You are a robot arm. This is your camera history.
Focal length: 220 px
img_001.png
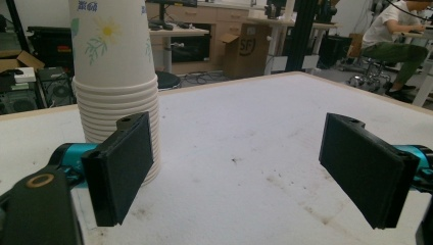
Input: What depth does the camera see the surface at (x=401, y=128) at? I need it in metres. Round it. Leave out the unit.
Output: 0.4
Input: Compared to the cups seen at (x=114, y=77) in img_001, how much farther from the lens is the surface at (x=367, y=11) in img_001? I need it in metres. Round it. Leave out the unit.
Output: 4.2
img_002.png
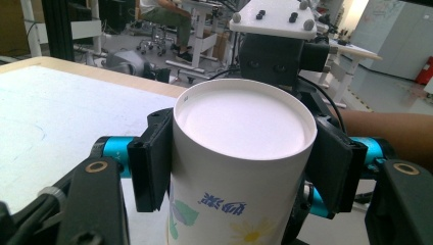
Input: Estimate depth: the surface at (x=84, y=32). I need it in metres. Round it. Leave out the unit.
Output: 2.1
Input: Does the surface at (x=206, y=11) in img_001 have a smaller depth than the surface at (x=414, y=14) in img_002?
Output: yes
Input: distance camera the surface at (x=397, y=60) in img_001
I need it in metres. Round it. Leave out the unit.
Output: 2.5
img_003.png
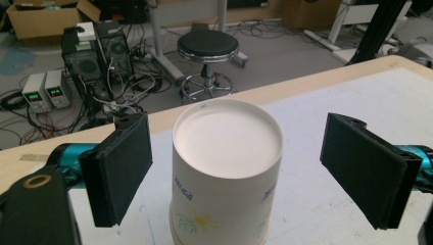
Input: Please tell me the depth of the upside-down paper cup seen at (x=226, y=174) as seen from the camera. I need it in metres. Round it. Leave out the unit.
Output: 0.1
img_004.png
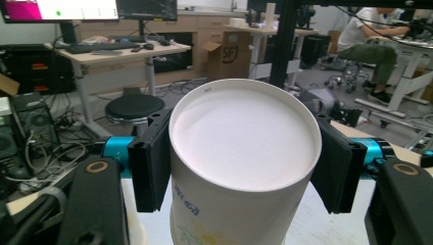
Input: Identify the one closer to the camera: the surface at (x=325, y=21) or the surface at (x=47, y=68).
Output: surface at (x=47, y=68)
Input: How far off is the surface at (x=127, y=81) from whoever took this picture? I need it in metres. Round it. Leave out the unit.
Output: 1.9
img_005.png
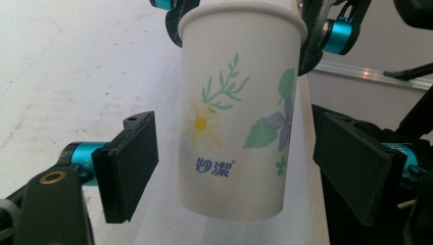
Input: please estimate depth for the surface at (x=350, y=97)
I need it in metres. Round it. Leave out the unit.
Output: 1.0
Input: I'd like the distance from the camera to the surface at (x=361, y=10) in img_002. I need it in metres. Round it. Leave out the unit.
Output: 4.3
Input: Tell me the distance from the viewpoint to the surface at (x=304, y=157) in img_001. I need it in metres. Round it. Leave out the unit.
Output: 0.3
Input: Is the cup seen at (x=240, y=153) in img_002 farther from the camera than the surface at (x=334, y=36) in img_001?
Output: no
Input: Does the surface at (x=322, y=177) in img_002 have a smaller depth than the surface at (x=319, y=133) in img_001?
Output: yes
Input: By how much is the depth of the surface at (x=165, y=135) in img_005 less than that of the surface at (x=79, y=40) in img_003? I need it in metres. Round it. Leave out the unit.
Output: 1.0
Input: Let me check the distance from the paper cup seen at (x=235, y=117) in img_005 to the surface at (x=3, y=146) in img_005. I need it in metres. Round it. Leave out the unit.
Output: 0.2
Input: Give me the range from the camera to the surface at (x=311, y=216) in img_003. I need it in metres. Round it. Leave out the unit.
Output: 0.3
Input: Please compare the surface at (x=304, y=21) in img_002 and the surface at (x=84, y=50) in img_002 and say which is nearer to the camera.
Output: surface at (x=304, y=21) in img_002
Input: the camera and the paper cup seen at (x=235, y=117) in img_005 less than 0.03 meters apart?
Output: no
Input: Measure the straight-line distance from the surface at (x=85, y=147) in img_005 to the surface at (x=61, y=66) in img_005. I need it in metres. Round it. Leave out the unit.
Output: 0.2
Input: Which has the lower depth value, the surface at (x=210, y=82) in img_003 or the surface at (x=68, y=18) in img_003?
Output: surface at (x=210, y=82) in img_003
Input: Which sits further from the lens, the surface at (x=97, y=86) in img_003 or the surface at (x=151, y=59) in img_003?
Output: surface at (x=151, y=59) in img_003
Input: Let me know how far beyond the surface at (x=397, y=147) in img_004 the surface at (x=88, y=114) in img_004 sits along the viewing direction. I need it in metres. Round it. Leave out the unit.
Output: 1.1
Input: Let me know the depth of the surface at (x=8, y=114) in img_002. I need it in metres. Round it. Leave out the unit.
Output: 0.3
